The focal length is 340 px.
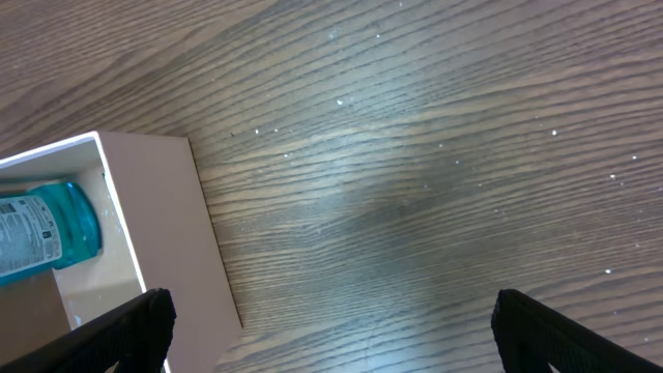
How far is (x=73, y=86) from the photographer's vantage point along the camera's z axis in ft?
1.040

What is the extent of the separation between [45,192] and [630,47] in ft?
1.582

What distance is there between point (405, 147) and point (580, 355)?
22.4 centimetres

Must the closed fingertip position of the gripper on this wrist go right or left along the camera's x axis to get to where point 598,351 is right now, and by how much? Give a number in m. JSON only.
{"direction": "right", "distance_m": 0.048}

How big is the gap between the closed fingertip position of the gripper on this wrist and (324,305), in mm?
217

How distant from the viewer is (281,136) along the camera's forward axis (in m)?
0.291

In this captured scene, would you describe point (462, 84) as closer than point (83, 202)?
Yes

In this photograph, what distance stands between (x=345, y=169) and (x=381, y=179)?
0.032 m

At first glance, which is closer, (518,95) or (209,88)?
(518,95)

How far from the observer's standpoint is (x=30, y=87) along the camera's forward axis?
32.4 centimetres

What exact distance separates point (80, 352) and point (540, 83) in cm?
30.6

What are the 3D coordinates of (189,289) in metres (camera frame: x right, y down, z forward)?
(-0.104, 0.078, 0.249)

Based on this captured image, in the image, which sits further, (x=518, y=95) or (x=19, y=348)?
(x=19, y=348)

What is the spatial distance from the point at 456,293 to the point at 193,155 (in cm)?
26.0

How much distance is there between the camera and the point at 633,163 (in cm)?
25.2

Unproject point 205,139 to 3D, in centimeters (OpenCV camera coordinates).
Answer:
(-11.0, -4.1, 30.2)

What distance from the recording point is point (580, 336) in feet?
0.212

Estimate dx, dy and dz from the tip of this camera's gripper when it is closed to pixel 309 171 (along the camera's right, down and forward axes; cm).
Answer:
(-1.6, -4.7, 19.5)

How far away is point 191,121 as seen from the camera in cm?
30.2

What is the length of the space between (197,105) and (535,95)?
280mm

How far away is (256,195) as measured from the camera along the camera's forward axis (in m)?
0.300

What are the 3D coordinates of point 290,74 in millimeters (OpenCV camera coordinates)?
(-32, -94, 285)

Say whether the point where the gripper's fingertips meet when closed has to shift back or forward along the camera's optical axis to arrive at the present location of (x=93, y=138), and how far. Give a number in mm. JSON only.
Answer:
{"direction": "forward", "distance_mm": 110}

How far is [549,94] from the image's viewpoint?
257 mm

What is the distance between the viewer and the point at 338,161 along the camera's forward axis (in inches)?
11.25
